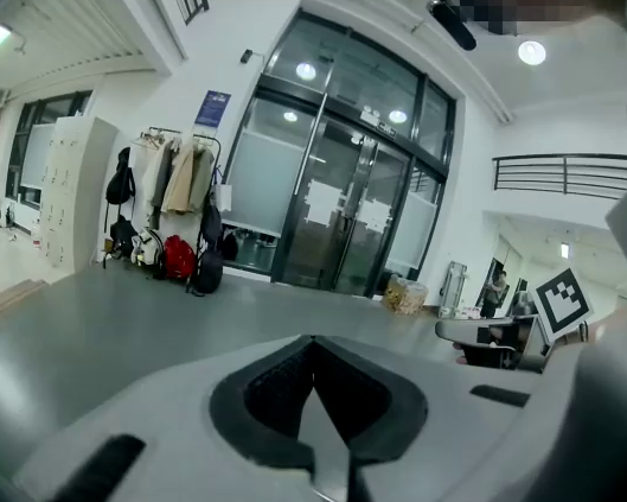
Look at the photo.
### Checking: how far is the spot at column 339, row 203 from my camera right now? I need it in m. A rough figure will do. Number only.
2.6

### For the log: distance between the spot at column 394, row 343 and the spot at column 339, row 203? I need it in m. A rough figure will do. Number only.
2.0

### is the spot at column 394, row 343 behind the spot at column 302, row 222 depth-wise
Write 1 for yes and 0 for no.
0

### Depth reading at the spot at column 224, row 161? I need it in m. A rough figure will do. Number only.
1.9

